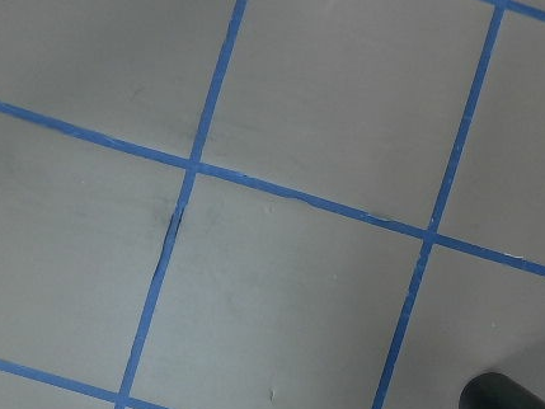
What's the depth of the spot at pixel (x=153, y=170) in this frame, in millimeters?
Depth: 571 mm.
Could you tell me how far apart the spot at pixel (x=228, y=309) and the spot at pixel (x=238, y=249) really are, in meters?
Around 0.059 m, point to point.
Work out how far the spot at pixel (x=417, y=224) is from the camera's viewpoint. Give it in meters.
0.567 m.
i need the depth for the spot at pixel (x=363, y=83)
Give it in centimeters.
Maybe 56.8 cm.
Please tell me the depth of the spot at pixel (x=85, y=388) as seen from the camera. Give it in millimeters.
572 mm, roughly.
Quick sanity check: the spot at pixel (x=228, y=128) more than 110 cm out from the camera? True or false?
false
